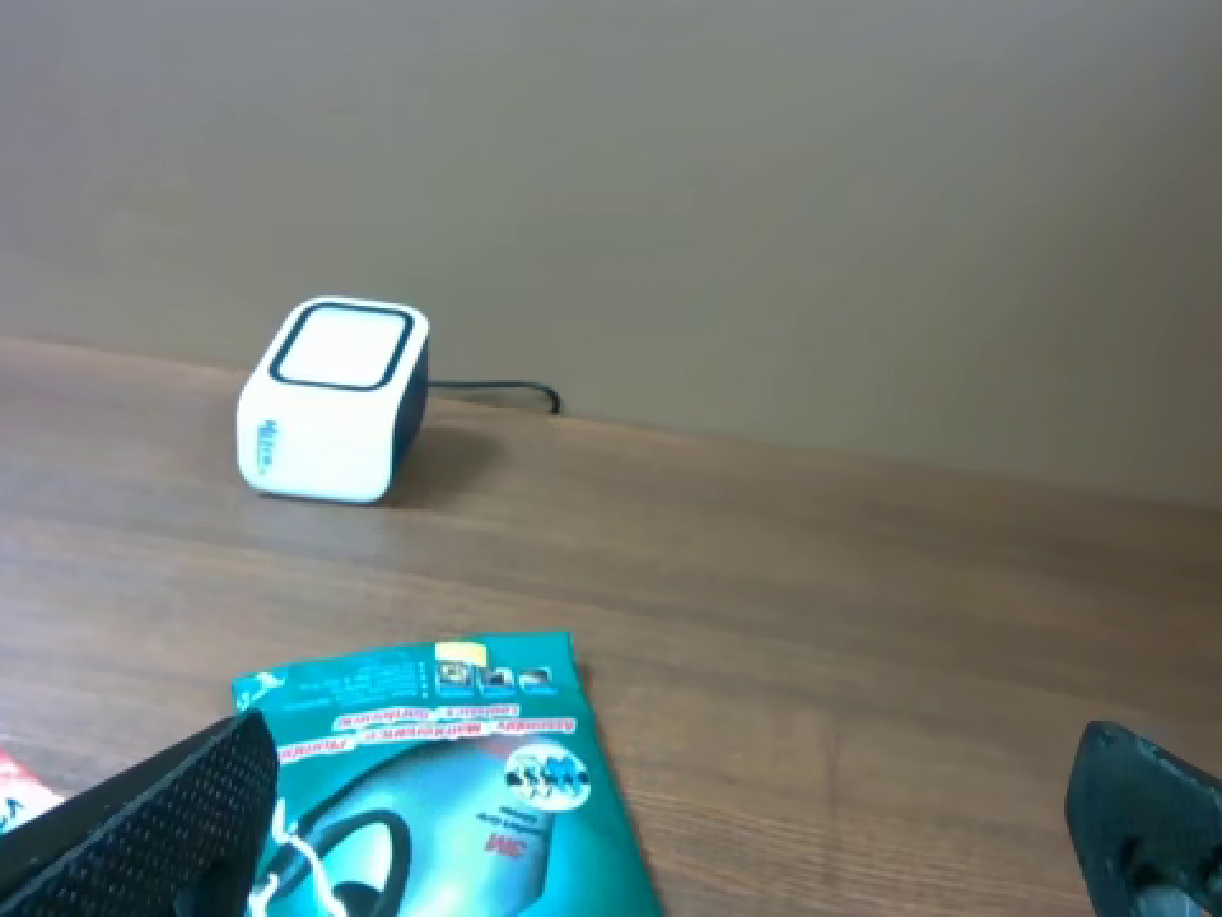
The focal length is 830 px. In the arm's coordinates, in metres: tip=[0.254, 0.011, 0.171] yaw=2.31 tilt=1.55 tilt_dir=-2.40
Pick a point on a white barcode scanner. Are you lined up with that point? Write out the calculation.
White barcode scanner: at (329, 401)
Spot straight below the gripper: below the image
Gap right in the image: about -0.185 m
Gap up in the image: about 0.365 m
Image right, in the arm's axes = (cos(yaw), sin(yaw)) = (cos(2.31), sin(2.31)) = (-0.674, 0.739)
Image up, in the arm's axes = (-sin(yaw), cos(yaw)) = (-0.739, -0.674)
Move = gap right * image right + gap up * image up = -0.185 * (-0.674, 0.739) + 0.365 * (-0.739, -0.674) = (-0.145, -0.383) m
Target = tip + move = (0.254, 0.011) + (-0.145, -0.383) = (0.109, -0.372) m
Length of the move = sqrt((-0.145)^2 + (-0.383)^2) = 0.410 m
Lined up (within 0.02 m)? 0.410 >= 0.02, so no
